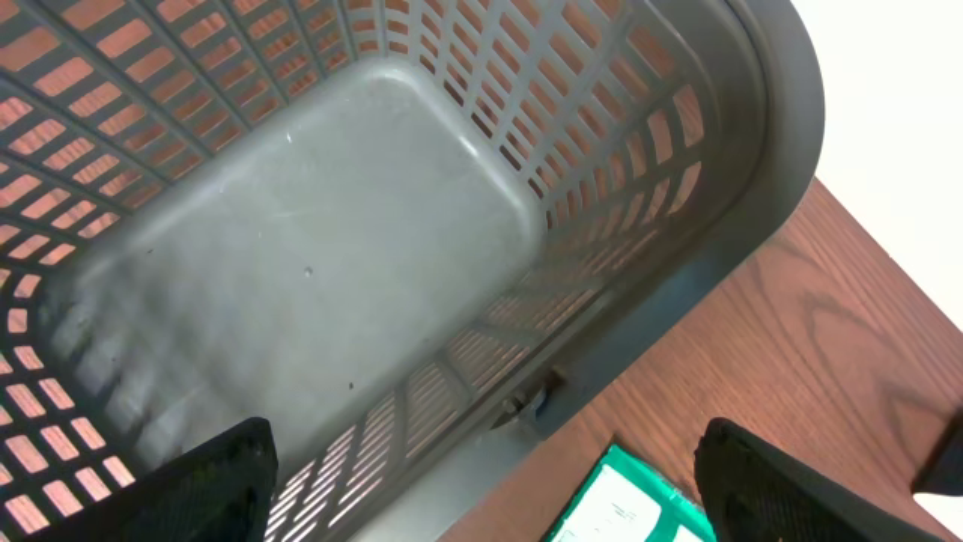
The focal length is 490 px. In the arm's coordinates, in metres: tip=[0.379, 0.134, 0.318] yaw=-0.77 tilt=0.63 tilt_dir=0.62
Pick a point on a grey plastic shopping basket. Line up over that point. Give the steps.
Grey plastic shopping basket: at (328, 273)
Spot straight below the gripper: (432, 374)
Gap right in the image ≈ -0.089 m
Gap up in the image ≈ 0.081 m
Image right, in the arm's axes = (cos(yaw), sin(yaw)) = (cos(-0.77), sin(-0.77)) = (0.718, -0.696)
Image up, in the arm's axes = (-sin(yaw), cos(yaw)) = (0.696, 0.718)
Move = gap right * image right + gap up * image up = -0.089 * (0.718, -0.696) + 0.081 * (0.696, 0.718) = (-0.008, 0.120) m
New position = tip + move = (0.379, 0.134) + (-0.008, 0.120) = (0.371, 0.254) m
Distance to move = sqrt((-0.008)^2 + 0.120^2) = 0.120 m
Lined up to begin with (within 0.02 m)? 0.120 >= 0.02, so no
